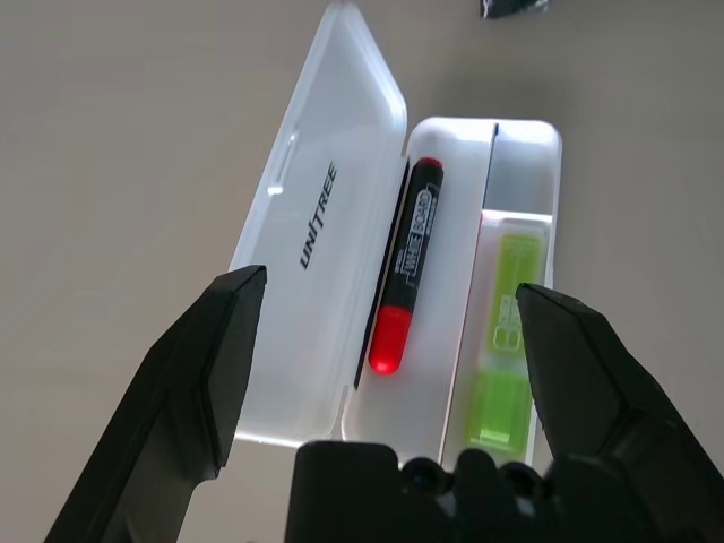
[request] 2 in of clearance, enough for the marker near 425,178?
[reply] yes
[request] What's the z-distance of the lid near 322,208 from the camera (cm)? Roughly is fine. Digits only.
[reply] 21
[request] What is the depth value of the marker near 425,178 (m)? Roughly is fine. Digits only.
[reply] 0.26
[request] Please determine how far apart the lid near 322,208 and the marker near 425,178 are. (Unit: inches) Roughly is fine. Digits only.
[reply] 3
